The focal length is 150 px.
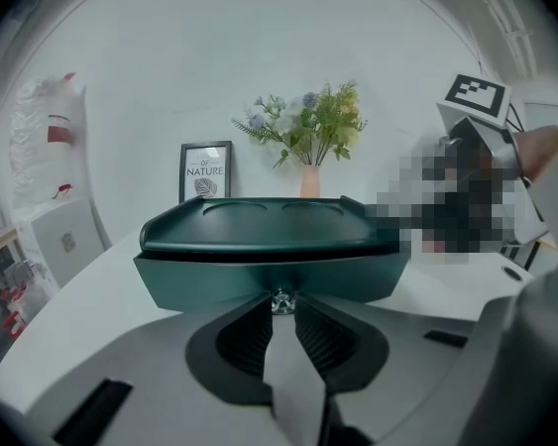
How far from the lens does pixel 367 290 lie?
130 mm

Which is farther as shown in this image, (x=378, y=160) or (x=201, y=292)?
(x=378, y=160)

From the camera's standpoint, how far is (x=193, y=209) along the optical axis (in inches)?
7.09

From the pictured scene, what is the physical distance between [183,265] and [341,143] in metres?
0.368

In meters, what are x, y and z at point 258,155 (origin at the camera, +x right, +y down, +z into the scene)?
(-0.062, -0.202, 0.417)

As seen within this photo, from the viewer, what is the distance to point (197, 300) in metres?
0.119

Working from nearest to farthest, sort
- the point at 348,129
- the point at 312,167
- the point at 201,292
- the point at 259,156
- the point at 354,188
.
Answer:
1. the point at 201,292
2. the point at 348,129
3. the point at 312,167
4. the point at 259,156
5. the point at 354,188

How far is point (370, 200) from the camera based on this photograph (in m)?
0.514

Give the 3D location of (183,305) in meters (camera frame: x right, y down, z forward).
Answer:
(-0.092, 0.081, 0.120)

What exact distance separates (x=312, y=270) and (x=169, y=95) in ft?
1.938

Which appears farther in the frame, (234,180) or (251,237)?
(234,180)

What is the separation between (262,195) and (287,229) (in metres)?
0.338

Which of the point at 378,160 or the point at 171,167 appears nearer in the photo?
the point at 171,167

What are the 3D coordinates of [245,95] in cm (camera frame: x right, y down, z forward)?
(-9.7, -36.7, 34.5)

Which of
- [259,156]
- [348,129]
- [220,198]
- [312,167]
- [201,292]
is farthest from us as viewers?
[259,156]

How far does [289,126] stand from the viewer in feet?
0.910

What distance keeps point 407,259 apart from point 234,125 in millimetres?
483

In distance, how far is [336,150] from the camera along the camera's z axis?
1.040 ft

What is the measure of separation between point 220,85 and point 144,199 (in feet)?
1.463

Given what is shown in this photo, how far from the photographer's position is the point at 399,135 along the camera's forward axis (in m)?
0.431

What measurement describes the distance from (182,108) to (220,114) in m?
0.124

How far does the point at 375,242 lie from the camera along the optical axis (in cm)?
12.8

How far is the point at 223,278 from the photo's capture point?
112mm
